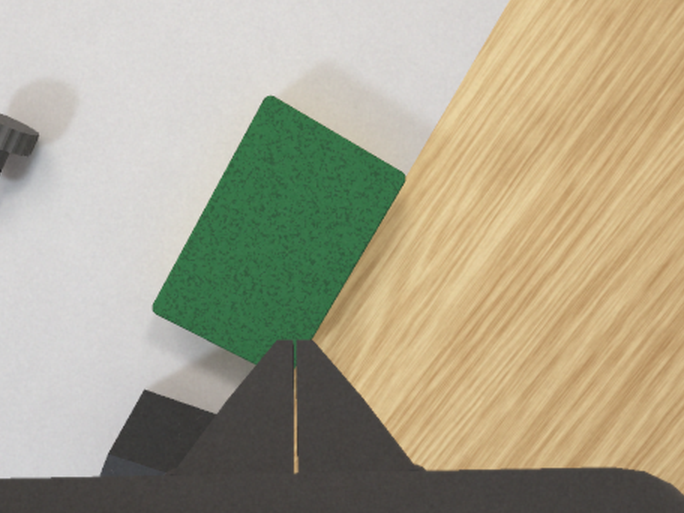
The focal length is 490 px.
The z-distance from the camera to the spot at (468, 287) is 9.6 inches.
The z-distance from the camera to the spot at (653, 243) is 9.9 inches.
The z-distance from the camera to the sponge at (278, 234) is 7.9 inches.
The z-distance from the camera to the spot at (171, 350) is 9.0 inches.
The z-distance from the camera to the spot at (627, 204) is 9.6 inches.
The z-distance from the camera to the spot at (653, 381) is 10.5 inches.
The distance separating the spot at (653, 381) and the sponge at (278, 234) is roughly 8.3 inches.
